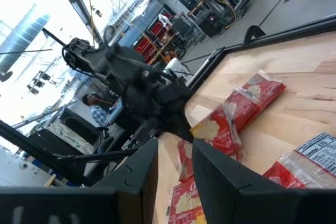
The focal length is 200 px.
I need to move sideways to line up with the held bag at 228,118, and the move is 14.0 centimeters to the right.
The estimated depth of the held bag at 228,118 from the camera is 40.8 centimeters.
